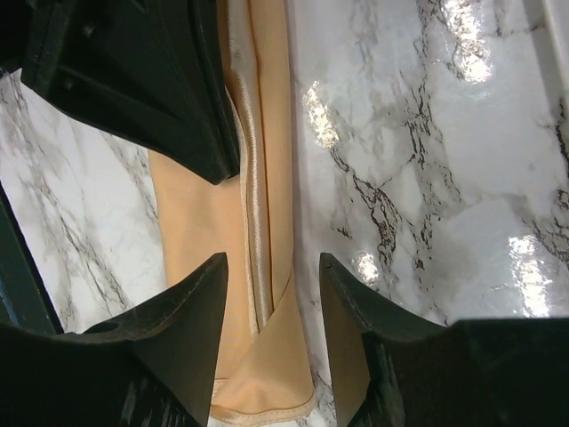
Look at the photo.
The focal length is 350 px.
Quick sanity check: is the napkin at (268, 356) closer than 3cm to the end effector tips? nope
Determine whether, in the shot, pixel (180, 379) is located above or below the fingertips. below
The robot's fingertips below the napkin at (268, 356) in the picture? nope
